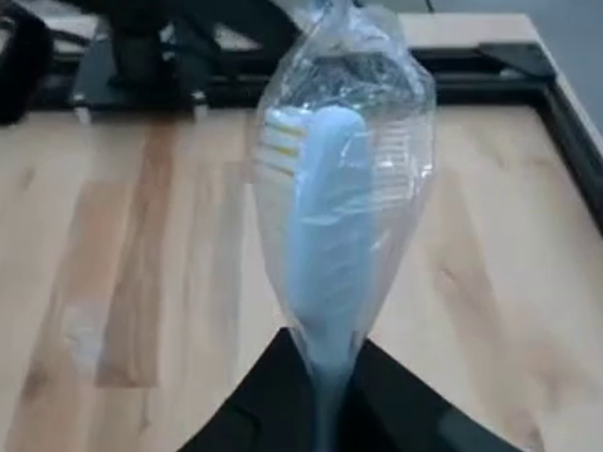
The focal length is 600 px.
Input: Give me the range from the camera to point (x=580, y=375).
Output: I'd say 37.3 cm.
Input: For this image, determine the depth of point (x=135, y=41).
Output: 51.4 cm from the camera.
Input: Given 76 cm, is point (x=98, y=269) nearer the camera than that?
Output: yes
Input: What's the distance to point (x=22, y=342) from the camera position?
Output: Depth: 37.1 cm.
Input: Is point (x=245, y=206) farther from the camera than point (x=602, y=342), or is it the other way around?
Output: Point (x=245, y=206) is farther.
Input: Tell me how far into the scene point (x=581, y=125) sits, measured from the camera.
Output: I'd say 52.6 cm.
